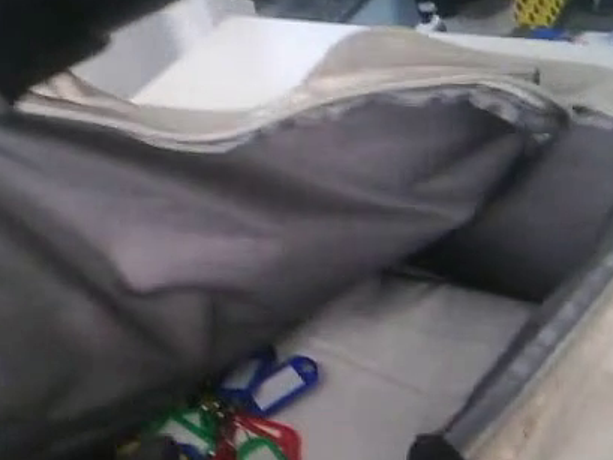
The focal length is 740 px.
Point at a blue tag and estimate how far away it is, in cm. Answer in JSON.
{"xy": [293, 378], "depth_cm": 39.3}
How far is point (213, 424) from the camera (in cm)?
37.7
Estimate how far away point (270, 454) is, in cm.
36.4
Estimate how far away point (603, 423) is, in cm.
30.1
